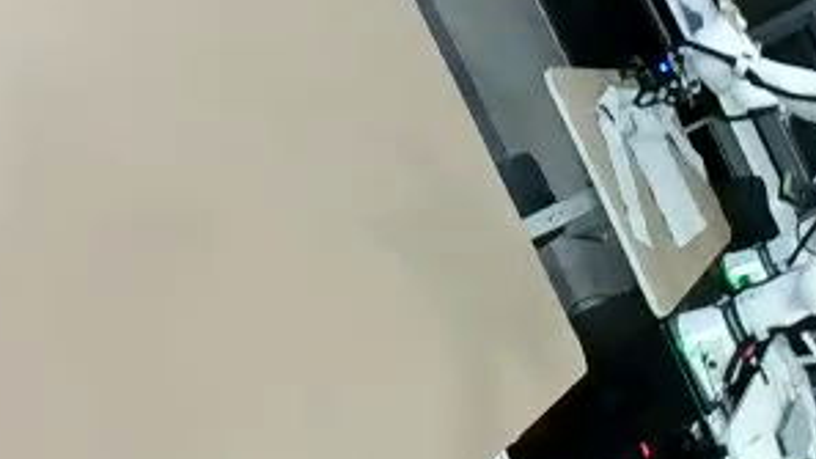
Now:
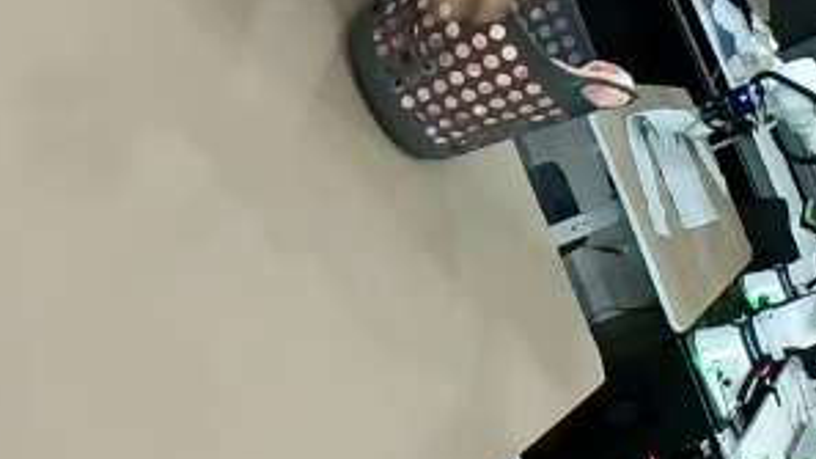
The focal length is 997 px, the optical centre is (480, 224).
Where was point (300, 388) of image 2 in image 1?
[277, 398]
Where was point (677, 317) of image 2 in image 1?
[658, 302]
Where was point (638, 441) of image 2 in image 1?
[628, 427]
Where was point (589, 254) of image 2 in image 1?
[568, 243]
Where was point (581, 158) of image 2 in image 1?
[553, 146]
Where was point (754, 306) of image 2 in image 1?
[735, 286]
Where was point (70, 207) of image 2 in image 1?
[32, 229]
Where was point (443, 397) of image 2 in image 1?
[424, 397]
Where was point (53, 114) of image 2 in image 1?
[10, 136]
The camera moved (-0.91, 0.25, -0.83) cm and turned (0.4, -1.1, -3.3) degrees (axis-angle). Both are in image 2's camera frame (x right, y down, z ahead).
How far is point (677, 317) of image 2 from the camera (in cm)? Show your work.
In image 1: (658, 302)
Lens distortion: small
Corrected for the turn = (658, 302) rotated by (-0.4, 1.1, 3.3) degrees = (673, 320)
Parallax in x = 673 - 677 = -4 px, too small to triangulate
Depth ≈ 212.7 cm
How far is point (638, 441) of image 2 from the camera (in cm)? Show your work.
In image 1: (628, 427)
Lens distortion: small
Corrected for the turn = (628, 427) rotated by (-0.4, 1.1, 3.3) degrees = (636, 444)
Parallax in y = 444 - 441 = 3 px, too small to triangulate
Depth ≈ 222.6 cm
